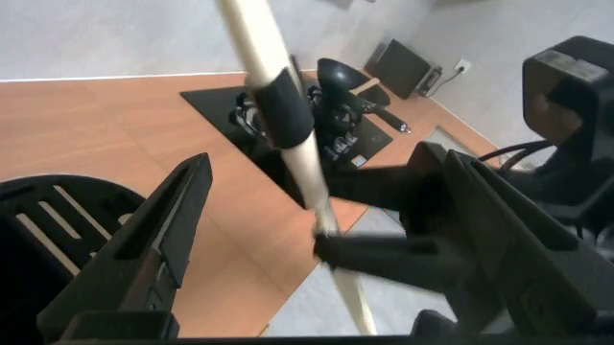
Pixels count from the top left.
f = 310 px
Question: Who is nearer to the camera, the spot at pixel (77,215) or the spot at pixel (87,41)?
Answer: the spot at pixel (77,215)

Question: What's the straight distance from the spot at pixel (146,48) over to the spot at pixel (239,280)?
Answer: approx. 57 cm

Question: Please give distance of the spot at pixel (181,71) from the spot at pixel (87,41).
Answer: approx. 26 cm

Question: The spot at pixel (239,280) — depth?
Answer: approx. 47 cm

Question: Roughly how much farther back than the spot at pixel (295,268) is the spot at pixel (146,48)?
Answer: approx. 15 cm

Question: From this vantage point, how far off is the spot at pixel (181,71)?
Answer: approx. 83 cm

